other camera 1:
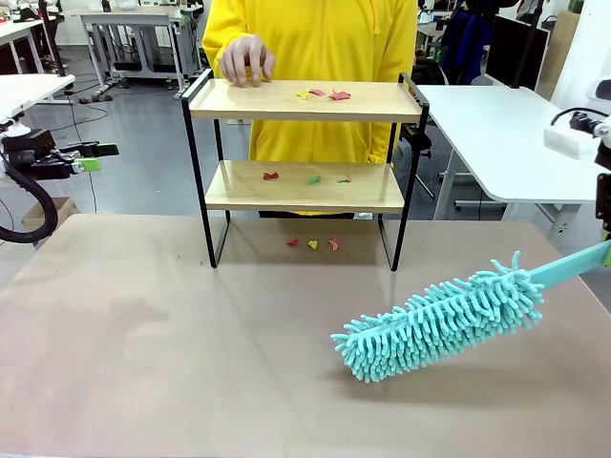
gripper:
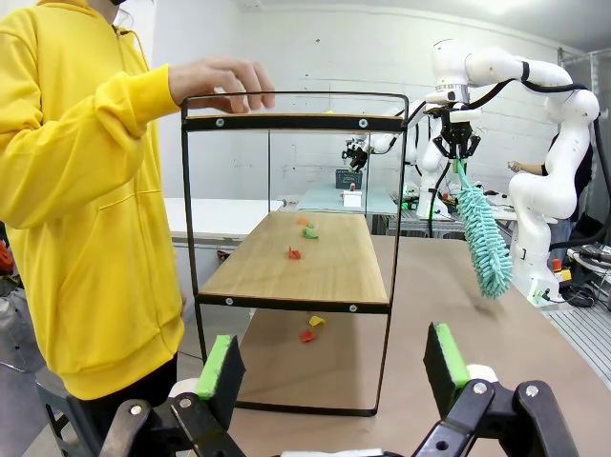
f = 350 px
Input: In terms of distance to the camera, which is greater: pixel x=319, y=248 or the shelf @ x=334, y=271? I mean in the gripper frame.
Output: Pixel x=319, y=248
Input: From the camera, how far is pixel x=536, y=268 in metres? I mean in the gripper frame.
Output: About 0.9m
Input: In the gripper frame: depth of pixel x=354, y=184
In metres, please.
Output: About 2.5m
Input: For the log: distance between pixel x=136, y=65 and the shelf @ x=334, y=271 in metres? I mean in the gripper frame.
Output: About 0.5m
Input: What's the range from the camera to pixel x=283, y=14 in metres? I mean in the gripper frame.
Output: About 3.2m
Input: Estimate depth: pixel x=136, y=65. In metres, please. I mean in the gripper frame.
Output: About 0.5m
